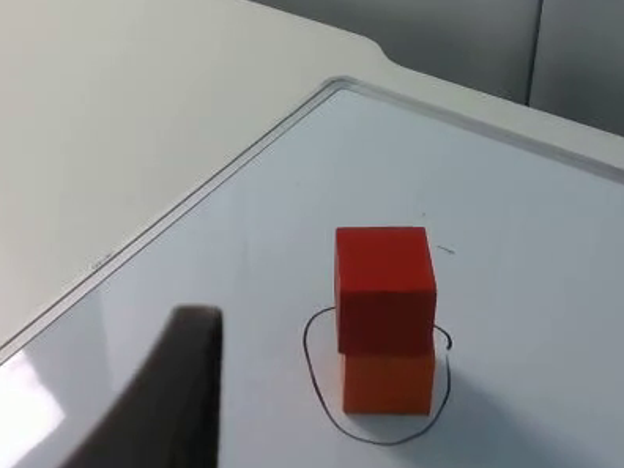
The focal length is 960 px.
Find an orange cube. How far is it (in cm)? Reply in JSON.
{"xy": [378, 383], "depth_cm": 53.6}
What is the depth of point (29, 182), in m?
0.759
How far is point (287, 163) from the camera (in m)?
0.761
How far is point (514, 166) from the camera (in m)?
0.746
